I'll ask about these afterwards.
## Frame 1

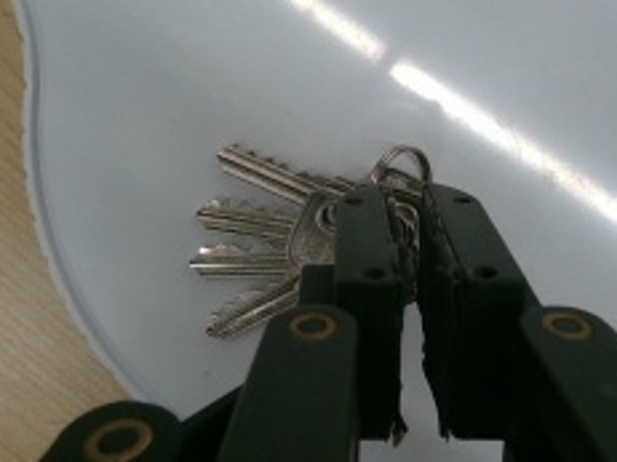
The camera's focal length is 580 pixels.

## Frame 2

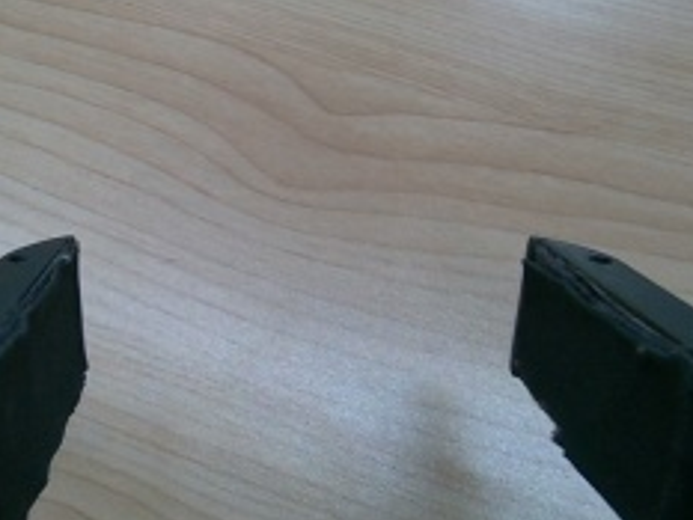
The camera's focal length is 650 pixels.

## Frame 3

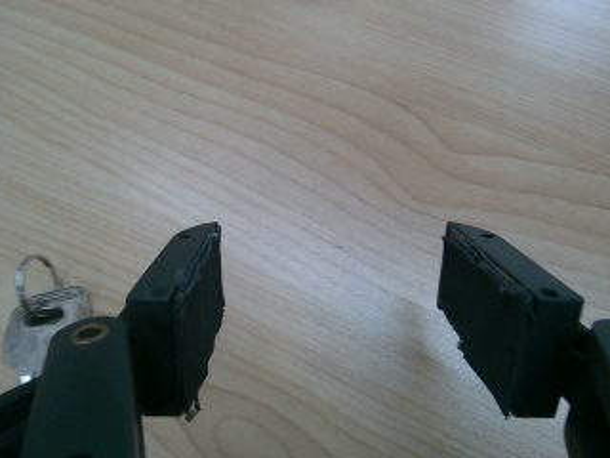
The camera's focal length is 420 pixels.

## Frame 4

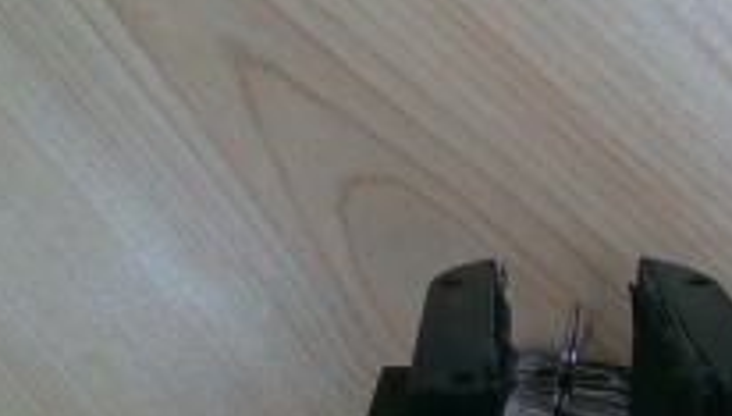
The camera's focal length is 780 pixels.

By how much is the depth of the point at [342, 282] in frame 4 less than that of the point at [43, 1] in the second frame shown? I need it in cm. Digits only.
4.1

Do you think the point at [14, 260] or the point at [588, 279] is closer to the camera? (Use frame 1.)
point at [588, 279]

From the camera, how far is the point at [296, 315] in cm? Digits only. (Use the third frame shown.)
13.4

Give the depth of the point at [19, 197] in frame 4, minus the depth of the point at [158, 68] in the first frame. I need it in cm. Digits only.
2.1

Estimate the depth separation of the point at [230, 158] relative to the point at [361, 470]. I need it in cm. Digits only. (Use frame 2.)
2.9

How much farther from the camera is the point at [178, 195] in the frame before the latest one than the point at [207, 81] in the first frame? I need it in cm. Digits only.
2.1

